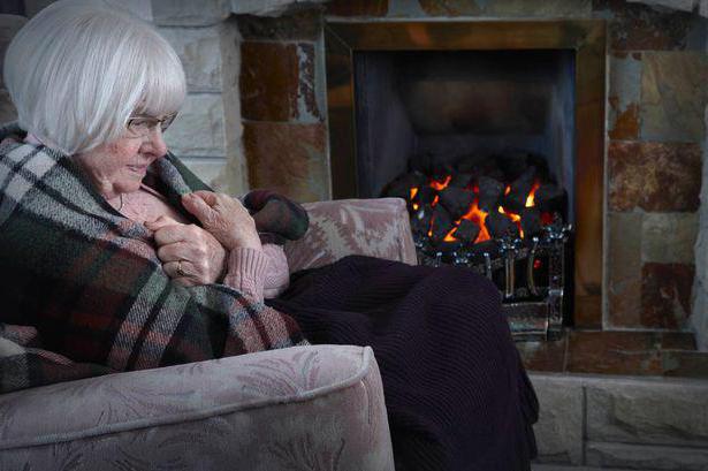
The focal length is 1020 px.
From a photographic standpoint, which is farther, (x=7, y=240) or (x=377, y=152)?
(x=377, y=152)

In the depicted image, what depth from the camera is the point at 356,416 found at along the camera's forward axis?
106cm

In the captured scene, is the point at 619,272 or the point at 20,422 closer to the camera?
the point at 20,422

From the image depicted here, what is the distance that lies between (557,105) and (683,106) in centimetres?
36

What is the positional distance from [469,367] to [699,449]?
3.12 feet

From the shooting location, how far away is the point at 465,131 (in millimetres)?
2695

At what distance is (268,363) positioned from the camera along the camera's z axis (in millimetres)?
1090

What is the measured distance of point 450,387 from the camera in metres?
1.33

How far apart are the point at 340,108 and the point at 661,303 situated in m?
0.90

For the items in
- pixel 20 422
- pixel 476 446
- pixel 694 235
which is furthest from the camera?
pixel 694 235

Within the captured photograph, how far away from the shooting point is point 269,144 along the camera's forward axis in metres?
2.53

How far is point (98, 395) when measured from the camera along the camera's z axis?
107 centimetres

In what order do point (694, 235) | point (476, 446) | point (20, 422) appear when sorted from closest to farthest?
point (20, 422) → point (476, 446) → point (694, 235)

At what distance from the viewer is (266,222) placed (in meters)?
1.60

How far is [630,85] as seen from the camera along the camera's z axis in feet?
7.57

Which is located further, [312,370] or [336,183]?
[336,183]

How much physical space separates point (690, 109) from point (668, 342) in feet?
1.78

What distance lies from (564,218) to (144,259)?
155 centimetres

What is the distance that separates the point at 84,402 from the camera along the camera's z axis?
3.50 ft

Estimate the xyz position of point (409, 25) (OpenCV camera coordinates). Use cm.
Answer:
(13, -49, 236)

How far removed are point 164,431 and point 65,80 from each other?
0.46 metres

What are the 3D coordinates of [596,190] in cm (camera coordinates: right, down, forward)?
(57, -11, 239)

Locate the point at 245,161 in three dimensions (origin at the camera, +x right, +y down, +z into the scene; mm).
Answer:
(-271, -185, 2557)
